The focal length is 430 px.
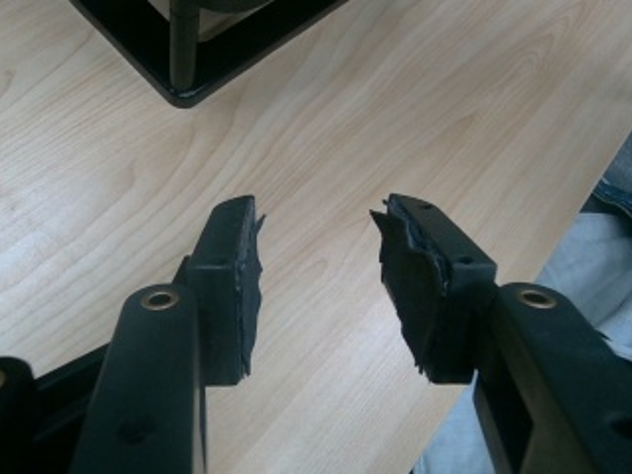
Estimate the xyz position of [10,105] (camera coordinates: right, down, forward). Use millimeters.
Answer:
(-190, -82, 252)

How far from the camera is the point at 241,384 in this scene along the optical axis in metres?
0.246

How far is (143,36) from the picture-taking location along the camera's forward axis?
285 mm

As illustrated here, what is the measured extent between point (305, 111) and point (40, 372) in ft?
0.779

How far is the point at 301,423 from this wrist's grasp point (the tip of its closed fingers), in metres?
0.172

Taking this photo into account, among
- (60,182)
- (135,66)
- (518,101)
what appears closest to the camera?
(60,182)

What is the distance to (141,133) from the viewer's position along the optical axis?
27.3 cm

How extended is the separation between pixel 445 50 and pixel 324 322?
0.269 m

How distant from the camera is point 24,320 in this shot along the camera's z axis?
22.0 cm

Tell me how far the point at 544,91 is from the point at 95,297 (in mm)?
414

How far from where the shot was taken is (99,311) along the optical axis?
0.233 m

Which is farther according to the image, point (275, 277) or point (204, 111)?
point (204, 111)

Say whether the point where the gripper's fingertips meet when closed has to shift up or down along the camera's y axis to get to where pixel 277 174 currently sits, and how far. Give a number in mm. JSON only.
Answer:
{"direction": "up", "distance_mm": 49}

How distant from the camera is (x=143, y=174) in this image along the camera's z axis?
0.265 meters

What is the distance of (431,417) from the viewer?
0.907ft

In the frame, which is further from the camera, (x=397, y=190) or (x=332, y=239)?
(x=397, y=190)

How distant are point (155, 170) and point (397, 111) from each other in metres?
0.194

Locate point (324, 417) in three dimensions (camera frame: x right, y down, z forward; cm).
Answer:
(0.5, 10.8, 25.5)

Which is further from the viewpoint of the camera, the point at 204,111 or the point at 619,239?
the point at 619,239

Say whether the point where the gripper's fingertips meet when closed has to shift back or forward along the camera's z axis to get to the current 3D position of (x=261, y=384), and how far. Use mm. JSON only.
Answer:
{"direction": "forward", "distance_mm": 137}

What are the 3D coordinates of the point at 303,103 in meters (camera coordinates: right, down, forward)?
(-0.010, -0.100, 0.319)

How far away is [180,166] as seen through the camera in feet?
0.899

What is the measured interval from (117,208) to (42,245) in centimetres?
4.6

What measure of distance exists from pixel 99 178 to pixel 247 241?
204 mm

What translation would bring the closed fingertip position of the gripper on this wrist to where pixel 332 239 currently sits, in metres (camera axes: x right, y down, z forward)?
(0.008, -0.004, 0.180)

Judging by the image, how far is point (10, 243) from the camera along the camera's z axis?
0.229m

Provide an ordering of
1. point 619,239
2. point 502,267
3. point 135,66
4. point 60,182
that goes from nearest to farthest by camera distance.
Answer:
point 60,182
point 135,66
point 502,267
point 619,239
